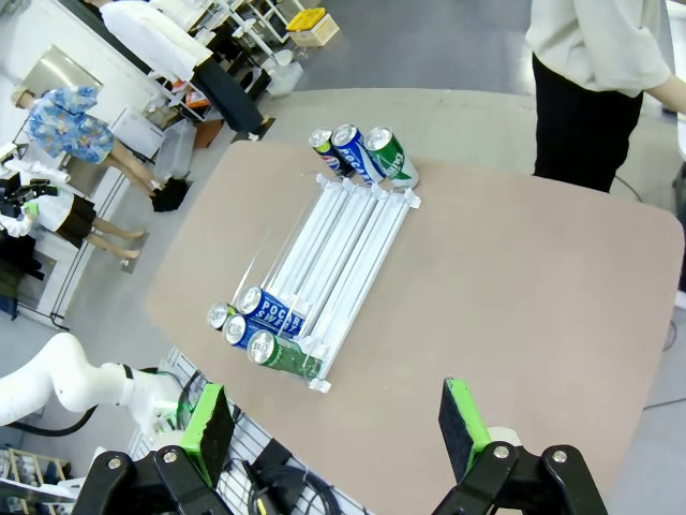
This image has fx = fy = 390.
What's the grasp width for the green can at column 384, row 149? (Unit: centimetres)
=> ~5.1 cm
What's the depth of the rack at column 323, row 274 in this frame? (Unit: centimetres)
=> ~73.5 cm
